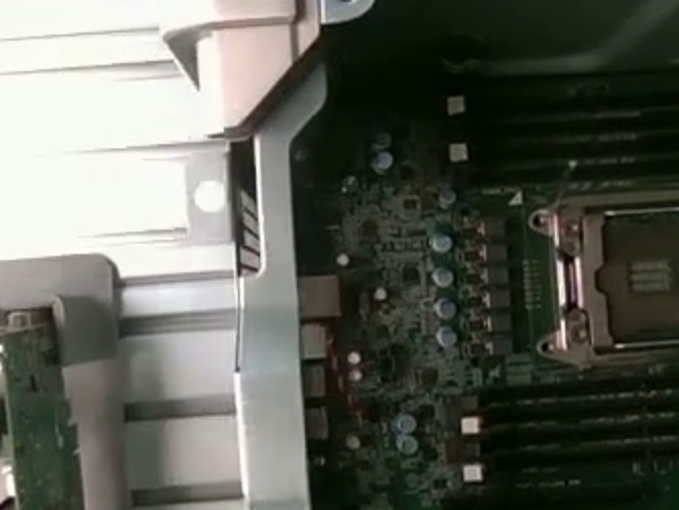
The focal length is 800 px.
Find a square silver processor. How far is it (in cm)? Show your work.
Position in the image: (649, 263)
Opposite edges: (641, 194), (653, 360)
Size in the image = sqrt((653 - 641)^2 + (360 - 194)^2) = 166 px
Actual size: about 7.4 cm
Depth = focal length * actual size / size in the image = 800 * 7.4 / 166 = 35.7 cm
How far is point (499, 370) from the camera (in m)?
0.35
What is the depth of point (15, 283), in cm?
36.7
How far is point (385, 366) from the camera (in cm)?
34.9
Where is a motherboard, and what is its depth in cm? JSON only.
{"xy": [635, 328], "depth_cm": 35.3}
